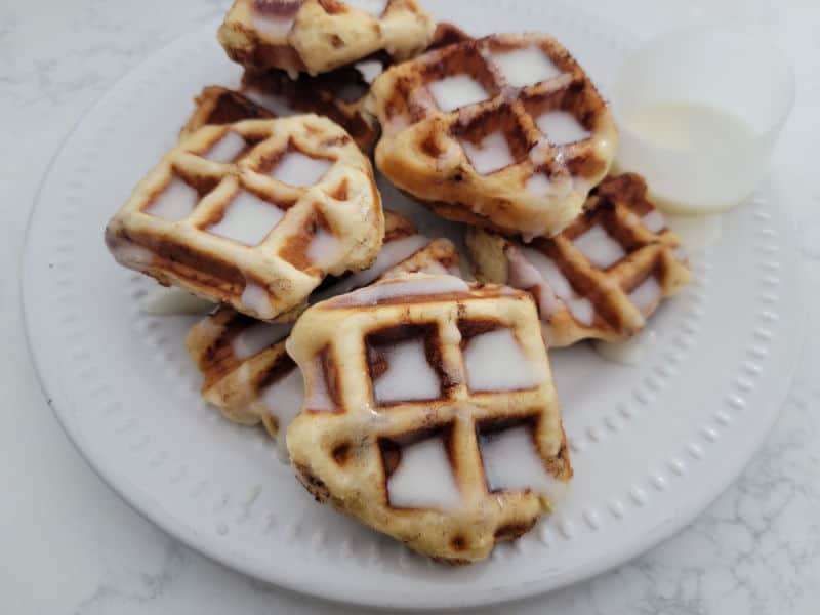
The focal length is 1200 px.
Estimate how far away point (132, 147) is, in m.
0.41
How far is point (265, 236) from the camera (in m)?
0.35
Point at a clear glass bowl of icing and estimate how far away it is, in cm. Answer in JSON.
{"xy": [701, 115], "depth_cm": 42.8}
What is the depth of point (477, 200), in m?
0.37
